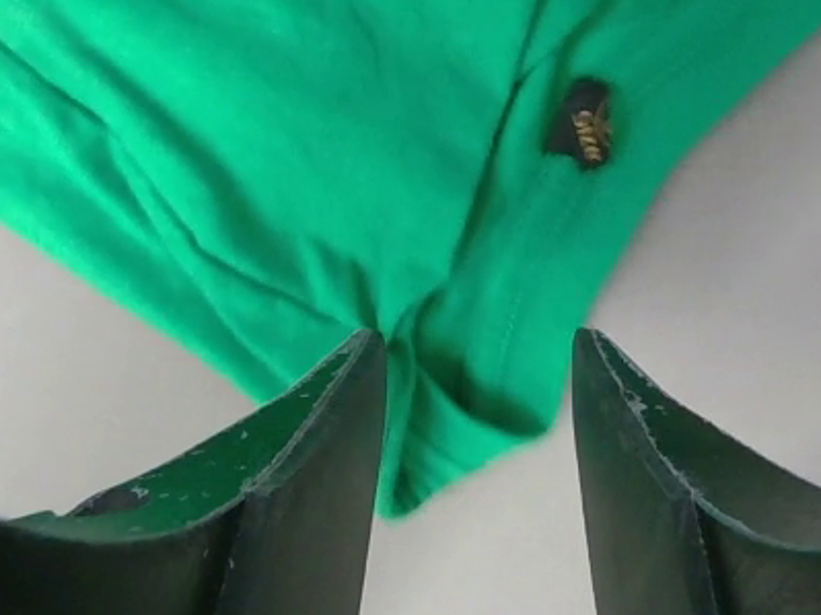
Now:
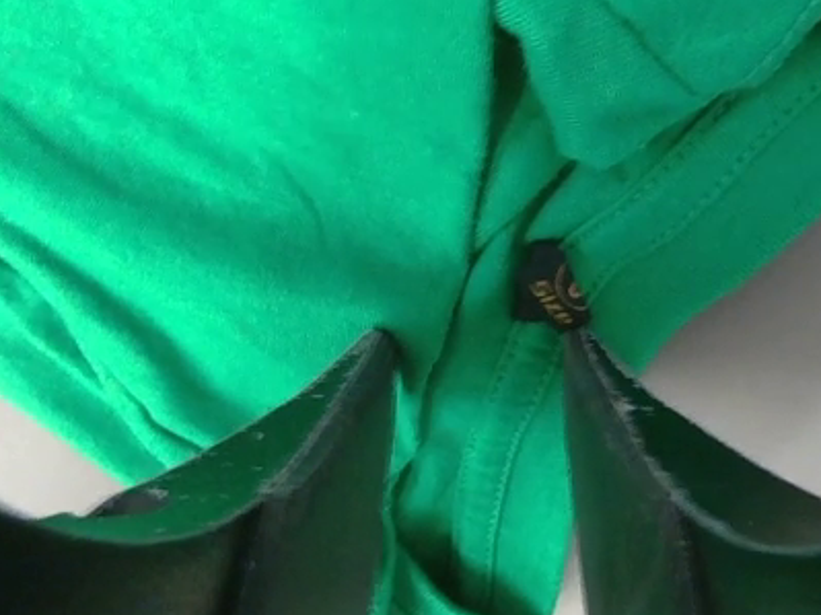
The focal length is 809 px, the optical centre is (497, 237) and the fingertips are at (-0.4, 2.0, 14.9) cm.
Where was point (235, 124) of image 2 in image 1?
out of view
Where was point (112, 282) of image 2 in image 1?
[180, 107]
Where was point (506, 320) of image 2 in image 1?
[538, 152]
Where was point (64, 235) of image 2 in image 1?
[140, 59]
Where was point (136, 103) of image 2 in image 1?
out of view
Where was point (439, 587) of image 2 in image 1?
[453, 399]
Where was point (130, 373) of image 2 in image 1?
[185, 196]
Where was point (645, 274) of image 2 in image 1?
[662, 91]
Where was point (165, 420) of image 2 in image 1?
[212, 246]
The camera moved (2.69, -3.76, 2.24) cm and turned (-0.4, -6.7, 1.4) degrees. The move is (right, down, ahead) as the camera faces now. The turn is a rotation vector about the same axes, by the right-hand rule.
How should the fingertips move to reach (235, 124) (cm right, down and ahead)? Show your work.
Match in image 1: out of view, so can't triangulate
Estimated depth ≈ 14.8 cm
Right of the camera = (x − centre x) × depth ÷ focal length = (235 − 497) × 14.8 ÷ 809 = -4.8 cm
Down from the camera = (y − centre y) × depth ÷ focal length = (124 − 237) × 14.8 ÷ 809 = -2.1 cm
Offset = (right, down, depth) − fingertips = (-4.8, -2.1, 14.8) − (-0.4, 2.0, 14.9) = (-4.4, -4.1, -0.1) cm
If I closed now, would that point be between the fingertips? no
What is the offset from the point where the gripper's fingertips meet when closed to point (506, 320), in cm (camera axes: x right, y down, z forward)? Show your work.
Match in image 1: (538, 152)
Lens distortion: small
Corrected for the turn = (538, 152) rotated by (0.4, 6.7, -1.4) degrees = (632, 143)
Disparity in y = 143 − 320 = -177 px
Pixels from centre = 143 − 237 = -94 px
Depth = (focal length × move down − pixels from centre × move ahead) ÷ disparity = (809 × (-3.76) − (-94) × 2.24) ÷ (-177) = (-3041.84 − (-210.56)) ÷ (-177) = -2831.28 ÷ (-177) = 16.0 cm
Right of the camera = (x − centre x) × depth ÷ focal length = (506 − 497) × 16.0 ÷ 809 = 0.2 cm
Down from the camera = (y − centre y) × depth ÷ focal length = (320 − 237) × 16.0 ÷ 809 = 1.6 cm
Offset = (right, down, depth) − fingertips = (0.2, 1.6, 16.0) − (-0.4, 2.0, 14.9) = (0.6, -0.4, 1.1) cm
If I closed now, would that point be between the fingertips? maybe
